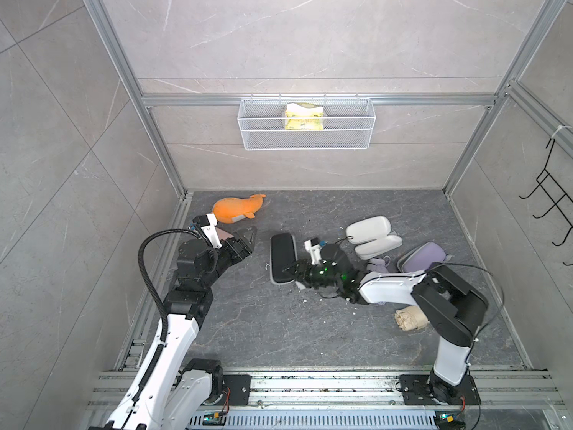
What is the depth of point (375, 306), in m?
0.903
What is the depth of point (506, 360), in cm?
80.2
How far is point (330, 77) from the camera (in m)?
0.888
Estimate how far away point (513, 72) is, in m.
0.857
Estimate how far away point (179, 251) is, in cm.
56.6
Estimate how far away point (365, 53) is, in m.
0.835
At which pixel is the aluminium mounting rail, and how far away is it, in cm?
(495, 390), 76.7 cm
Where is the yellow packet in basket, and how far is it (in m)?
(299, 116), 0.888 m
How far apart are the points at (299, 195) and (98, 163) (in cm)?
71.4
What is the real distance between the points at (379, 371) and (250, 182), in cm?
86.4
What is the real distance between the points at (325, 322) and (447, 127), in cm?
82.3
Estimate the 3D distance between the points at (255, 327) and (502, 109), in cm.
108.3
